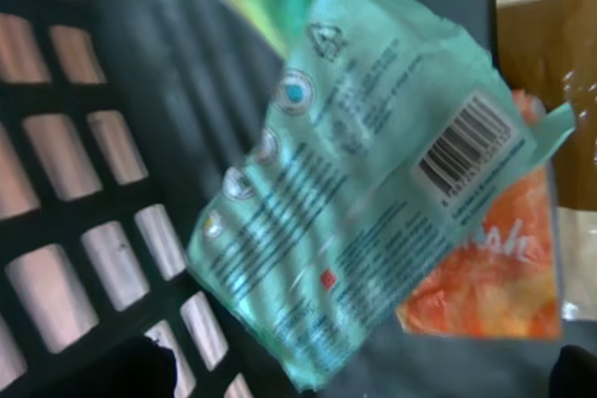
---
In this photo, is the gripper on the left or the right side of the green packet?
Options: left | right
left
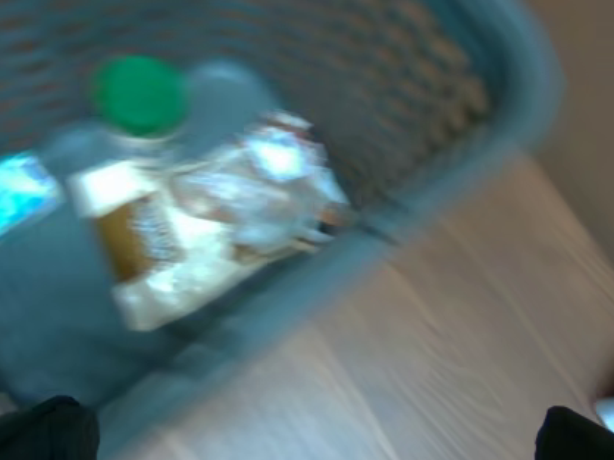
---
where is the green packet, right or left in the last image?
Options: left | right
left
